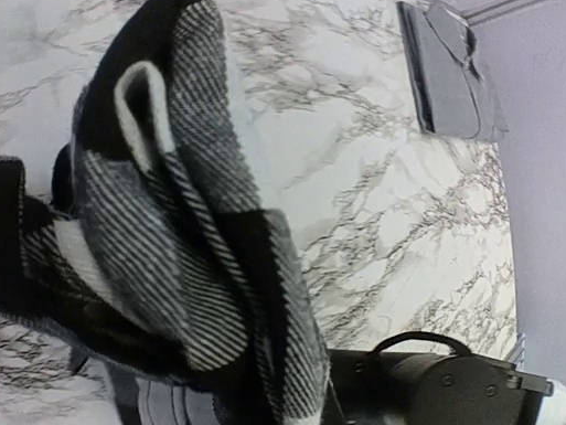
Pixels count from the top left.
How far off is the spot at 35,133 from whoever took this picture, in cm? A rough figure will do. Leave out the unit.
22
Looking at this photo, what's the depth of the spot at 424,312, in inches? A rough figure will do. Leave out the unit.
18
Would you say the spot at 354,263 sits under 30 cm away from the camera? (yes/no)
no
